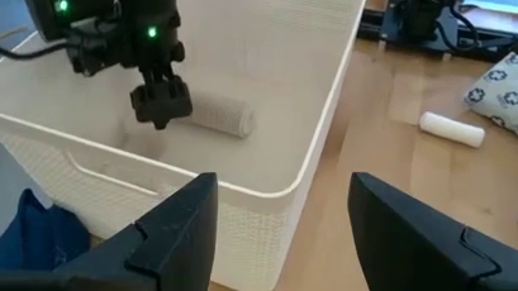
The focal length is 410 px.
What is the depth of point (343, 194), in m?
0.520
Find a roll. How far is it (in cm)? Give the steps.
Pixel: (219, 117)
Endpoints: (214, 130), (223, 96)
Apparent size = √((223 - 214)² + (130 - 96)²) = 35 px
Actual size ≈ 5.0 cm
Depth = focal length · actual size / apparent size = 410 · 5.0 / 35 = 58.6 cm
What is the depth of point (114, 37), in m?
0.368
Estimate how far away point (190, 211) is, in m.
0.079
